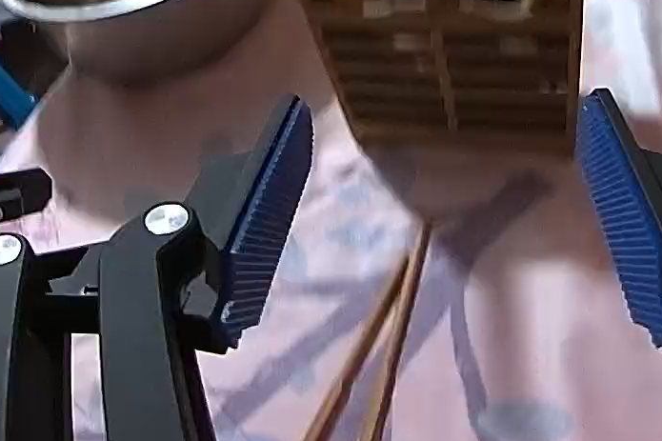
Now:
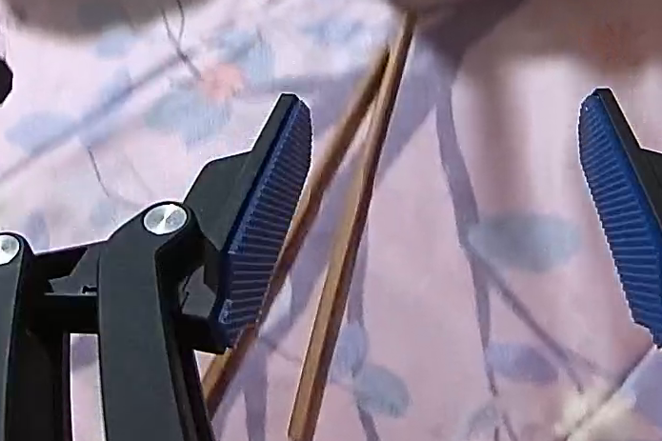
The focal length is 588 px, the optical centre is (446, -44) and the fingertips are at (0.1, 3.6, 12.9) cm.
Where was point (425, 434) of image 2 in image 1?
out of view
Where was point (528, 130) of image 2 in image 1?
[532, 327]
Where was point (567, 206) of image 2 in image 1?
[563, 394]
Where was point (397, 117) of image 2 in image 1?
[416, 316]
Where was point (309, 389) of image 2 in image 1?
out of view
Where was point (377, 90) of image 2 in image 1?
[399, 292]
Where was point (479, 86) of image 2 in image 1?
[489, 288]
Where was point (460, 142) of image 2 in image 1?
[471, 338]
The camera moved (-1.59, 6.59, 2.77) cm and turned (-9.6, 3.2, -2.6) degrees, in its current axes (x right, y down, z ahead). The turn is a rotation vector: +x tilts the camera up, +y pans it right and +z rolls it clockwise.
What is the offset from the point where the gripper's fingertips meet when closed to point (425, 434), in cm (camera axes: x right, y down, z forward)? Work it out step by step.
In image 1: out of view, so can't triangulate
Depth ≈ 15.8 cm
Right of the camera ≈ -0.7 cm
Down from the camera ≈ 17.1 cm
Offset = (right, down, depth) - fingertips = (-0.7, 17.1, 15.8) - (0.1, 3.6, 12.9) = (-0.8, 13.5, 2.9) cm
Between the fingers? no
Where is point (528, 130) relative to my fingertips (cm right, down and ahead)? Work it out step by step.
In image 1: (532, 327)
Lens distortion: too large to triangulate
Depth ≈ 25.0 cm
Right of the camera ≈ 3.6 cm
Down from the camera ≈ 7.7 cm
Offset = (right, down, depth) - fingertips = (3.6, 7.7, 25.0) - (0.1, 3.6, 12.9) = (3.5, 4.1, 12.1) cm
Between the fingers? no
